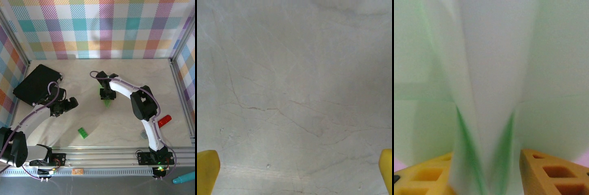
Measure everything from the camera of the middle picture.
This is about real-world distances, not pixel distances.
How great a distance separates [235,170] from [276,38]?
134 millimetres

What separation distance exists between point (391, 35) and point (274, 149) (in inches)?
7.99

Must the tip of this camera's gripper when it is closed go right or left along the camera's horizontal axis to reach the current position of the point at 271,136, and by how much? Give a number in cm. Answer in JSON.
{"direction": "left", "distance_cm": 2.6}

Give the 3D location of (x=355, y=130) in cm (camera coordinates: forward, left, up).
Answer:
(20.1, -7.7, -4.2)

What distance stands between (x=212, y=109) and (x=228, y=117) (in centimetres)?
1.6

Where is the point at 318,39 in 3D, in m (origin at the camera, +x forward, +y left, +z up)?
(0.170, -0.026, 0.062)

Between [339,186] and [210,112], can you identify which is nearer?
[210,112]

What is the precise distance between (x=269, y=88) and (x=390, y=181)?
0.393 ft

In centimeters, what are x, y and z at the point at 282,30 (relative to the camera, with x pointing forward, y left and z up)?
(15.7, 1.1, 6.6)

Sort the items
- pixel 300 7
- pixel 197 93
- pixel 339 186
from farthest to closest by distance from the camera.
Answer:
pixel 339 186
pixel 300 7
pixel 197 93

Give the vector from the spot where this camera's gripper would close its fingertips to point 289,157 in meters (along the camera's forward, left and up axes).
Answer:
(0.081, 0.008, -0.030)

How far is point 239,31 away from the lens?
0.471 ft

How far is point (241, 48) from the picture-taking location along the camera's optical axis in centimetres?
14.6

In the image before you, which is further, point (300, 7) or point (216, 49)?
point (300, 7)

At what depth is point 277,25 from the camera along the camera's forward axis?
0.15m

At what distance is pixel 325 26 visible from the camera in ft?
0.56

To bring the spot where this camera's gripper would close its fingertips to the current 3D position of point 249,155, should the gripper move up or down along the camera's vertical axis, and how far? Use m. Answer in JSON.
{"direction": "down", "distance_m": 0.022}

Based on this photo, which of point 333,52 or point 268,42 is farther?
point 333,52

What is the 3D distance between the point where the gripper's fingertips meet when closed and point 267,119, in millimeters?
76

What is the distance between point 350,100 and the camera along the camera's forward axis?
0.19 m

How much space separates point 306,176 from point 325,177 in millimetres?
26

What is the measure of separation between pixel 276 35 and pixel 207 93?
0.08m

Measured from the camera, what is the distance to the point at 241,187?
15.9 cm

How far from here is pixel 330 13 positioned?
6.77 inches

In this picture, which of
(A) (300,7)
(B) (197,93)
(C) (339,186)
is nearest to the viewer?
(B) (197,93)

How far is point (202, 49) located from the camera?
0.444 ft

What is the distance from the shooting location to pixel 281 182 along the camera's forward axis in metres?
0.17
